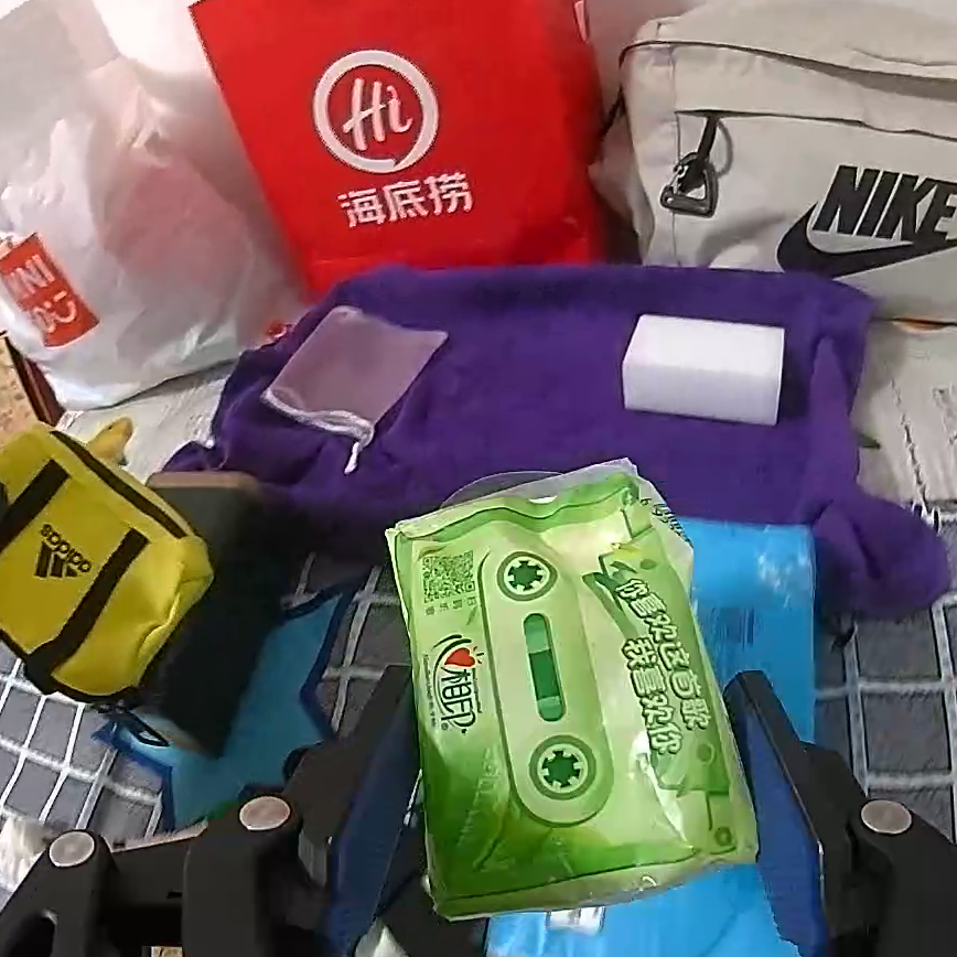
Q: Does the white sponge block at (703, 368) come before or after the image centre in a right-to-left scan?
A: before
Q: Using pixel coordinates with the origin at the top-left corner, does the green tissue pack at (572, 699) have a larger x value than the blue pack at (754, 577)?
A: no
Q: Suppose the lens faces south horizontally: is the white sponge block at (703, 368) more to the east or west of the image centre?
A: west
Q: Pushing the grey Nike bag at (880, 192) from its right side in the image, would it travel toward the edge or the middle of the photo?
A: the middle
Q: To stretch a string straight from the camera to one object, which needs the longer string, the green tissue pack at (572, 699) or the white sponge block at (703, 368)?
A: the white sponge block
